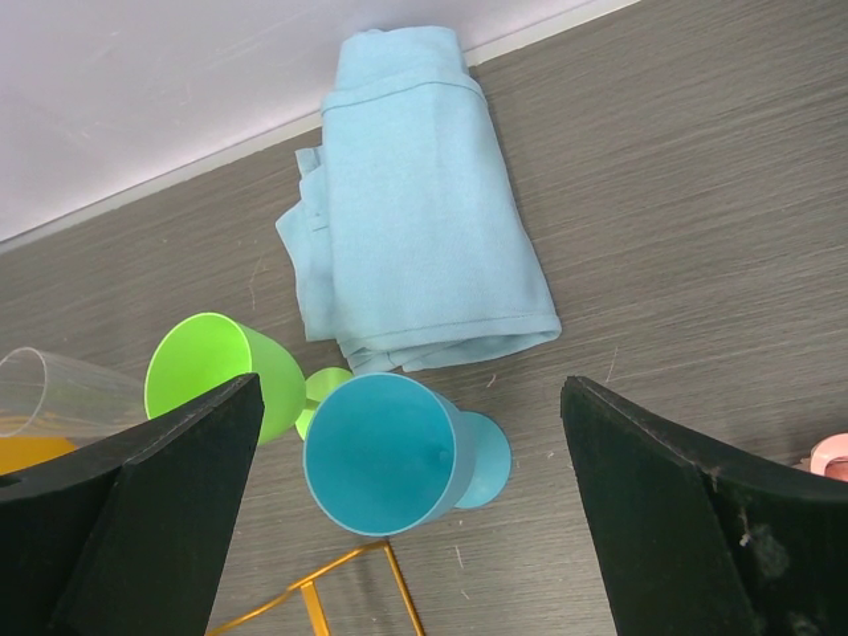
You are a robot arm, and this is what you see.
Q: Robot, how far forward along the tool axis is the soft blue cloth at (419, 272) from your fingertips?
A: Only counting the approach direction, the soft blue cloth at (419, 272) is forward of the fingertip plane by 8.4 inches.
